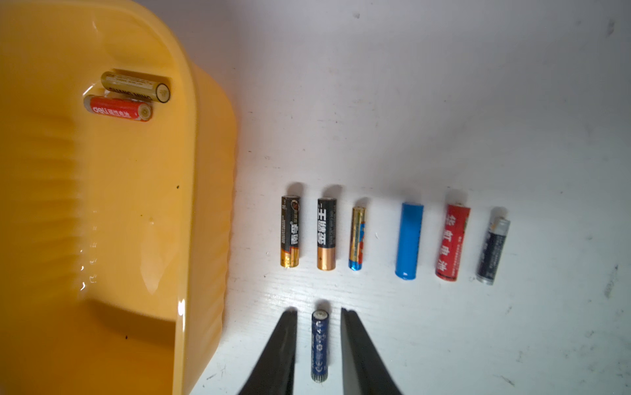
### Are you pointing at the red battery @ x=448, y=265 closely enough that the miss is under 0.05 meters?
No.

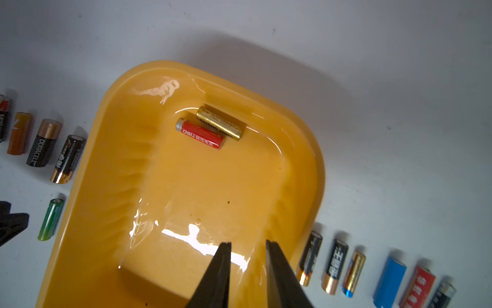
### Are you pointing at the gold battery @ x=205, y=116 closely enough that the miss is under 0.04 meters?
No.

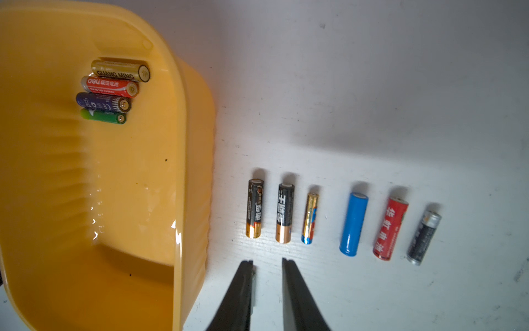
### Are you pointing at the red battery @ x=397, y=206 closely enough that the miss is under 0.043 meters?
No.

